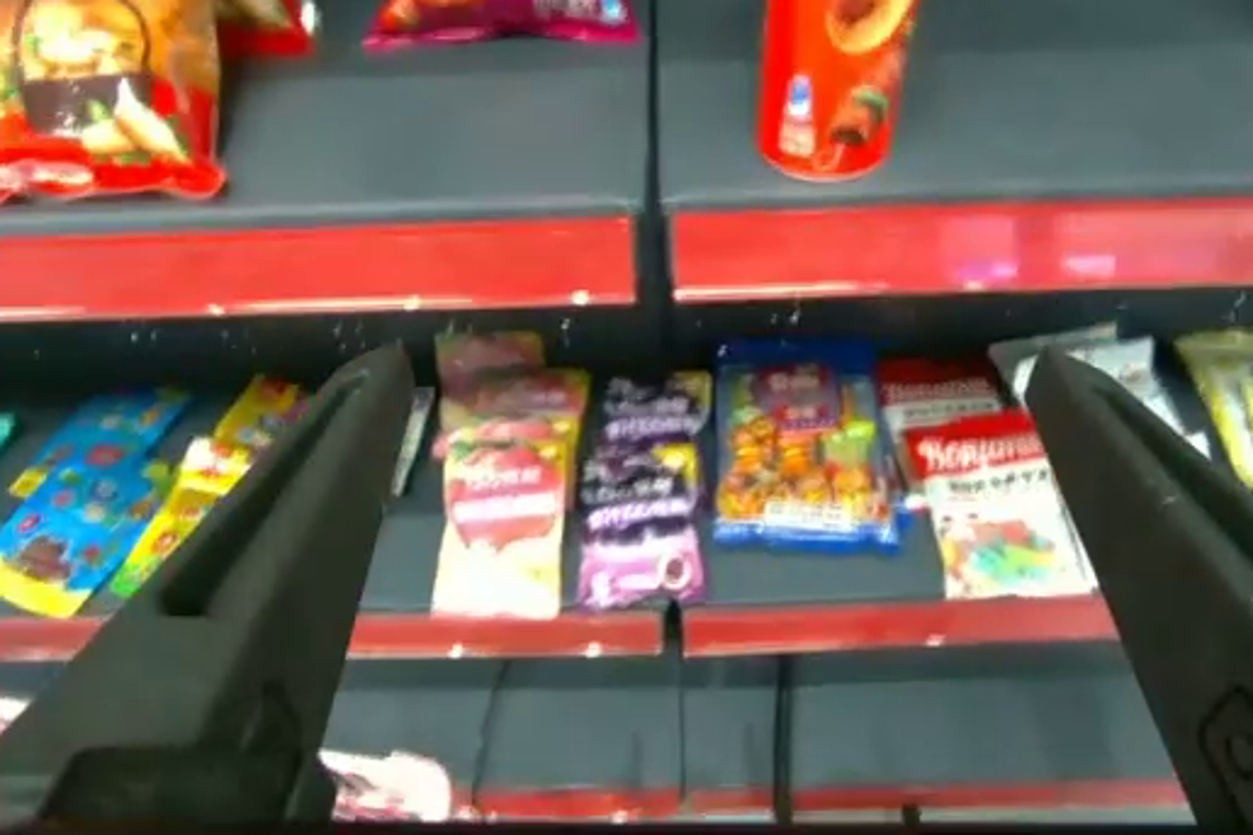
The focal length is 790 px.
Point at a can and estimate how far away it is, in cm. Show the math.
Location: (843, 3)
Endpoints: (761, 61), (902, 72)
Size in the image = sqrt((902 - 761)^2 + (72 - 61)^2) = 141 px
Real size ≈ 6.2 cm
Distance = focal length * real size / size in the image = 790 * 6.2 / 141 = 34.7 cm
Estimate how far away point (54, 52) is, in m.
0.373
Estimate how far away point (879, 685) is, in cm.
104.3
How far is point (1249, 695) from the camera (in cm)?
7.8
